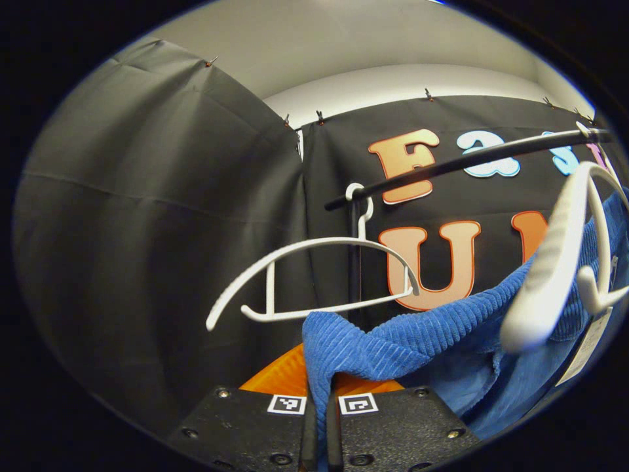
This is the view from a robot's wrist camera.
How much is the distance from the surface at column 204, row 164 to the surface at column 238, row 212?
Approximately 17.2 centimetres.

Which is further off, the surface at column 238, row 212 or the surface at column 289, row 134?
The surface at column 289, row 134.

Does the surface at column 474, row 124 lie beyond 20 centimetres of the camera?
Yes.

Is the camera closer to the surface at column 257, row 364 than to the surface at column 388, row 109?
Yes.

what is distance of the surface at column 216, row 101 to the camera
Approximately 47.8 centimetres.

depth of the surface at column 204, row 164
Approximately 44.8 centimetres.

